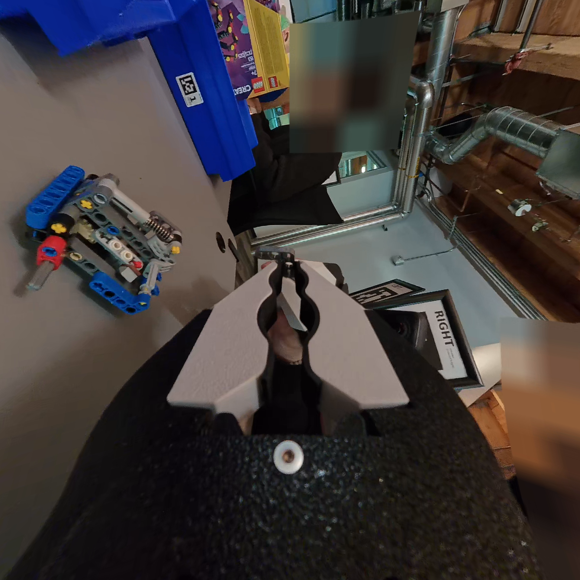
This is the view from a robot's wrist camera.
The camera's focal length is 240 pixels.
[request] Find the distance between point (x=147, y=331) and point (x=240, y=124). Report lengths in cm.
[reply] 41.0cm
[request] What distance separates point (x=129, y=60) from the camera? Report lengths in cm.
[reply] 24.7cm
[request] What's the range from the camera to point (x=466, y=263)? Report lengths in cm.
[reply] 316.3cm
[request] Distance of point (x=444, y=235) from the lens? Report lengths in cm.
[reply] 354.5cm
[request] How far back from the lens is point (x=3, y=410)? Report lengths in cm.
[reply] 9.8cm
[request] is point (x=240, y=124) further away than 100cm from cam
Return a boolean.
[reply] false
